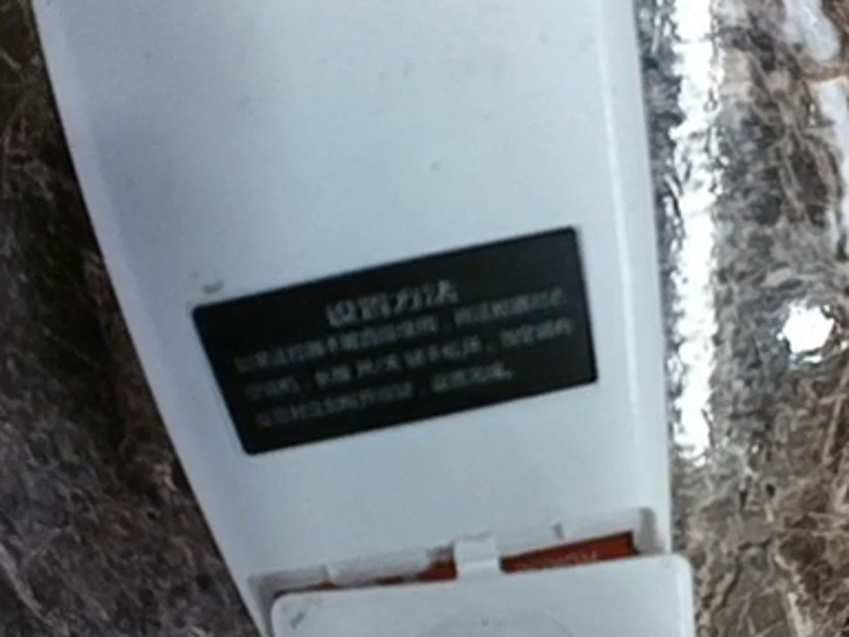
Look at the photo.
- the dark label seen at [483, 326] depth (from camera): 7.2 centimeters
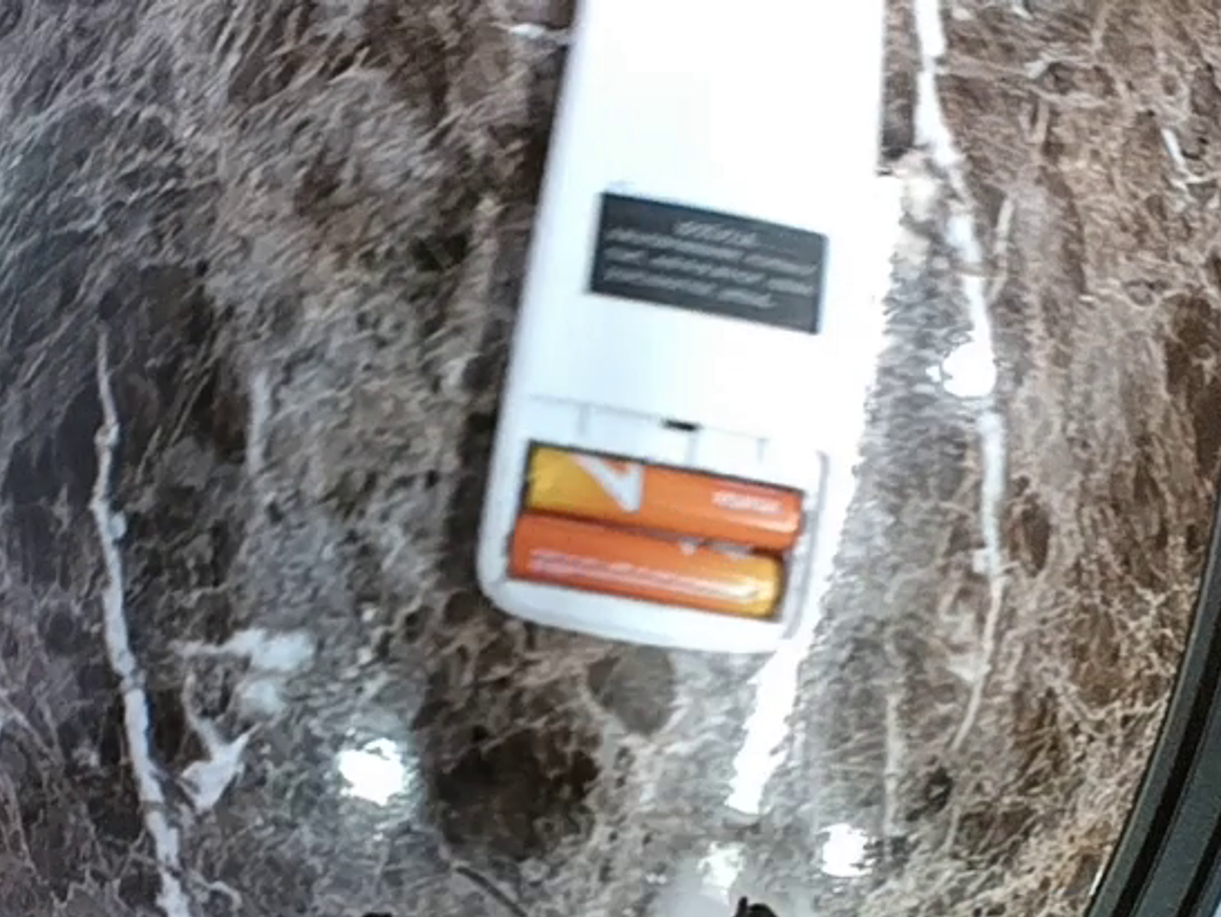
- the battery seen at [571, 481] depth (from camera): 11.6 centimeters
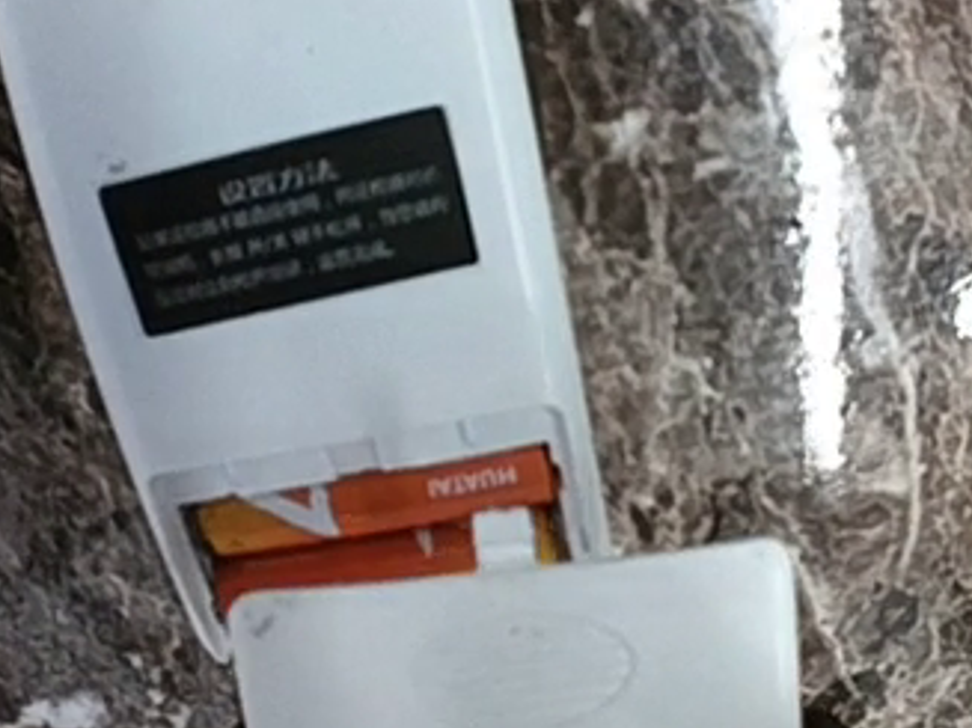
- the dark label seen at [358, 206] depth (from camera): 10.1 centimeters
